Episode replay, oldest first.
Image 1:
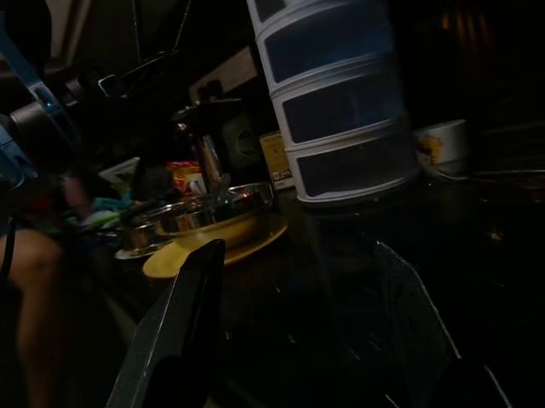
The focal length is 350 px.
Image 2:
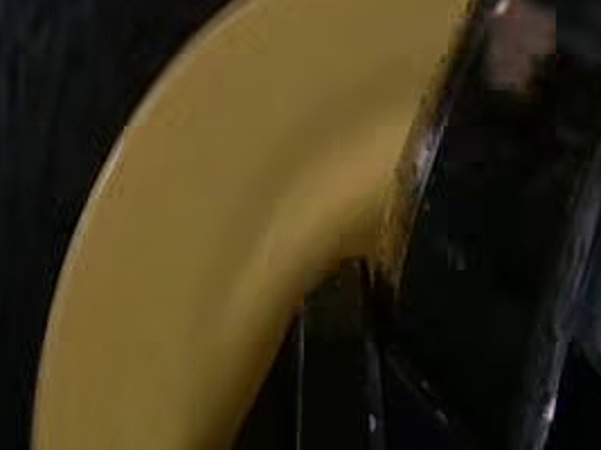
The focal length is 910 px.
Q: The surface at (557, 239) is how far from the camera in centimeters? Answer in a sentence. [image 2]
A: The range from the camera to the surface at (557, 239) is 6.6 centimeters.
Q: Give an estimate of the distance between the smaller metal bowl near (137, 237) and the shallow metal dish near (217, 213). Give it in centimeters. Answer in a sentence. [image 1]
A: From the smaller metal bowl near (137, 237) to the shallow metal dish near (217, 213) it is 26.5 centimeters.
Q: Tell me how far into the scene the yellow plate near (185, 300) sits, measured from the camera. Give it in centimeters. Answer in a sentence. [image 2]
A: Relative to the camera, the yellow plate near (185, 300) sits at a depth of 16.6 centimeters.
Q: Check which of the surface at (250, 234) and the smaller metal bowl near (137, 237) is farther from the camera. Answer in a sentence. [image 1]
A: Comparing how far the surface at (250, 234) and the smaller metal bowl near (137, 237) are from the camera, the farther is the smaller metal bowl near (137, 237).
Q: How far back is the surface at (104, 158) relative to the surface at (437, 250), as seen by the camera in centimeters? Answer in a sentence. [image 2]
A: The distance from the camera to the surface at (104, 158) minus the distance to the surface at (437, 250) comes out to 9.7 centimeters.
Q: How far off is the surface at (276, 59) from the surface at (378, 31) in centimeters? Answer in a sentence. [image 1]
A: The surface at (378, 31) and the surface at (276, 59) sit about 17.8 centimeters from each other.
